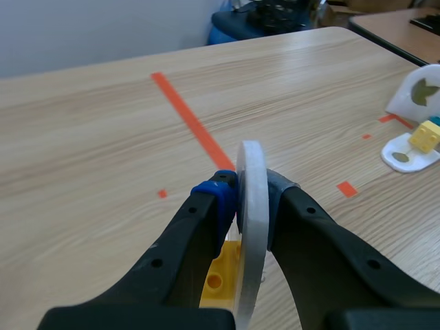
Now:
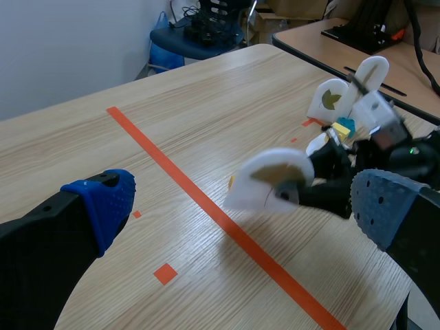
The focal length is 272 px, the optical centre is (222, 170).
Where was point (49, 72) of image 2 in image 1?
[108, 43]
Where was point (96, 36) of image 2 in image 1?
[158, 13]
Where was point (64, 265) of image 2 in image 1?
on the gripper
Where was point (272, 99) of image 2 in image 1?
[343, 86]
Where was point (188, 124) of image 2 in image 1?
[239, 100]
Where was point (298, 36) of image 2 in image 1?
[381, 22]
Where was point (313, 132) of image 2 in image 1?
[393, 130]
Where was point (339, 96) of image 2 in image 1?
[436, 89]
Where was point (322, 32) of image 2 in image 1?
[411, 21]
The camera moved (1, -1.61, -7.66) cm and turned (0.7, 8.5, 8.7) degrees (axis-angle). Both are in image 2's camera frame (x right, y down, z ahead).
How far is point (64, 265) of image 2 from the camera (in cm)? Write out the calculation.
Match in image 1: it moves with the camera, so can't triangulate
Depth by eye: about 7.8 cm
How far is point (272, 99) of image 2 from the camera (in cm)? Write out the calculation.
Match in image 1: (343, 86)
Lens distortion: small
Corrected for the turn = (343, 86) rotated by (-0.7, -8.5, -8.7) degrees = (284, 80)
Disparity in y = 80 - 99 = -19 px
Pixels from centre = 80 - 170 = -90 px
Depth = (focal length * move down - pixels from centre * move ahead) / disparity = (272 * (-1.61) - (-90) * (-7.66)) / (-19) = (-437.92 - 689.4) / (-19) = -1127.32 / (-19) = 59.3 cm
